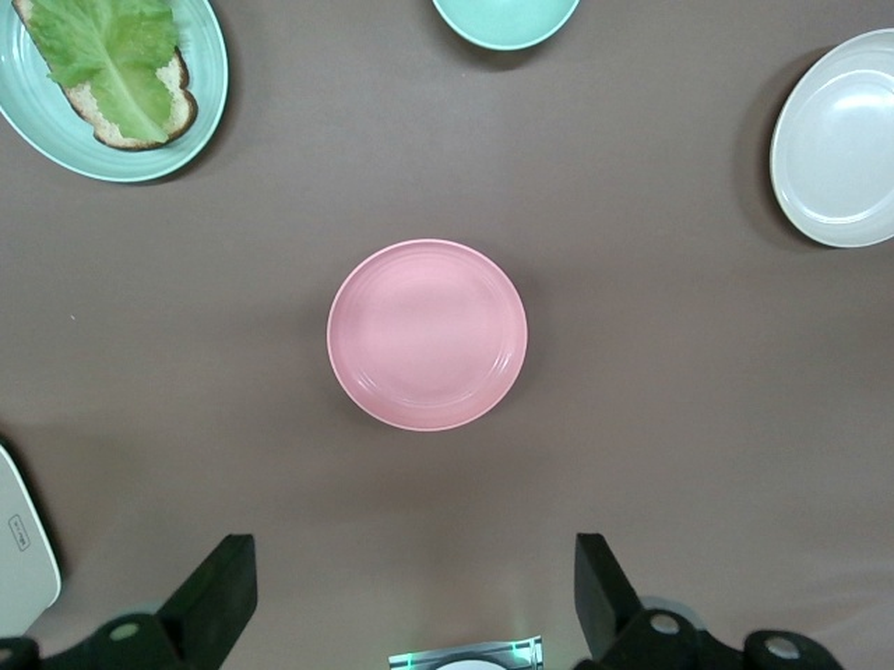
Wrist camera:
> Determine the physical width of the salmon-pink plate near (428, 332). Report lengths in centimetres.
about 19.8 cm
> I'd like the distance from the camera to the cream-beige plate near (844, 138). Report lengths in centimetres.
about 52.4 cm
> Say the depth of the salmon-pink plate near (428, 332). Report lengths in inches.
about 21.9 in
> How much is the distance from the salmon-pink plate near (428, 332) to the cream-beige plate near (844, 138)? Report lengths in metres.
about 0.451 m
